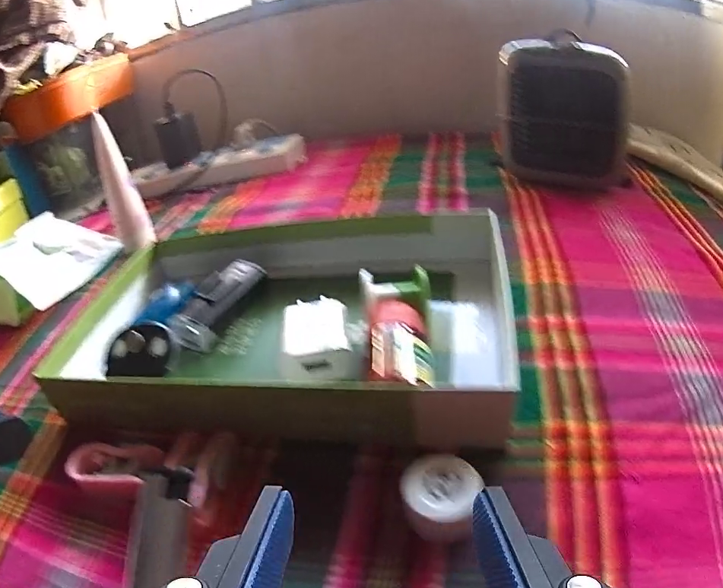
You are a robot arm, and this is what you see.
Tell me: pixel (334,436) or pixel (38,239), which is nearer the camera? pixel (334,436)
Between pixel (49,458) and pixel (704,278), what's closest to the camera? pixel (49,458)
Estimate the distance between the camera and pixel (348,564). Answer in cm. No need to be exact. Write numbers in words. fourteen centimetres
Need the farther of pixel (190,98) and pixel (544,227) from the camera. pixel (190,98)
Distance between pixel (704,278) and pixel (334,436) please
Answer in cm. No need to be exact. Write numbers in words. twenty-six centimetres
What is the distance between pixel (348,564) and pixel (190,98), measured point to point, in cm? No need to be exact. Write numbers in words. seventy-three centimetres
